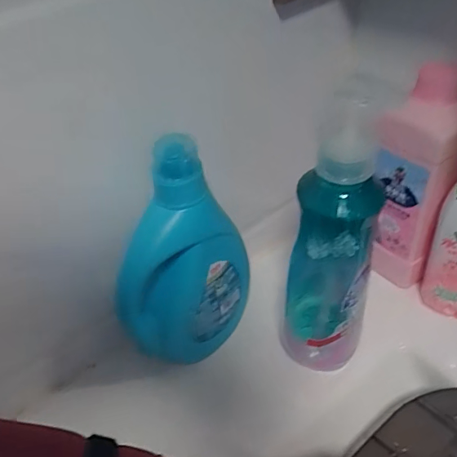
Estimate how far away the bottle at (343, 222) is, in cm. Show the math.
Opposite edges: (358, 74), (324, 371)
Real size ≈ 24.7 cm
Size in pixels = √((358 - 324)² + (371 - 74)²) = 299 px
Focal length ≈ 460 px
Distance from the camera = focal length · real size / size in pixels = 460 · 24.7 / 299 = 38.0 cm
